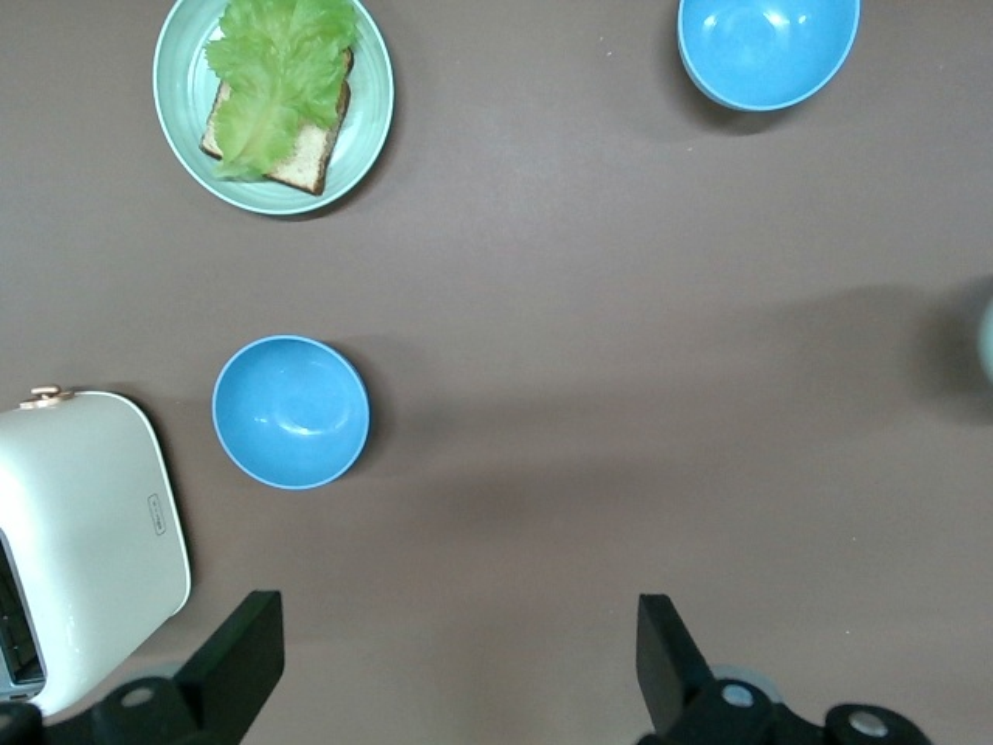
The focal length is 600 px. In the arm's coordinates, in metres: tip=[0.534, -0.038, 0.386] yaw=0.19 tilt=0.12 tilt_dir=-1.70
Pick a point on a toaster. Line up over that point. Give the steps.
Toaster: at (95, 562)
Where the gripper would land: (506, 359)
Offset right in the picture: about -0.318 m
Offset up in the picture: about -0.135 m
Picture right, in the arm's axes = (cos(yaw), sin(yaw)) = (cos(0.19), sin(0.19)) = (0.982, 0.189)
Picture up, in the arm's axes = (-sin(yaw), cos(yaw)) = (-0.189, 0.982)
Move = offset right * picture right + offset up * picture up = -0.318 * (0.982, 0.189) + (-0.135) * (-0.189, 0.982) = (-0.287, -0.193) m
New position = tip + move = (0.534, -0.038) + (-0.287, -0.193) = (0.247, -0.231) m
Length of the move = sqrt((-0.287)^2 + (-0.193)^2) = 0.346 m
Lined up to begin with (within 0.02 m)? 0.346 >= 0.02, so no
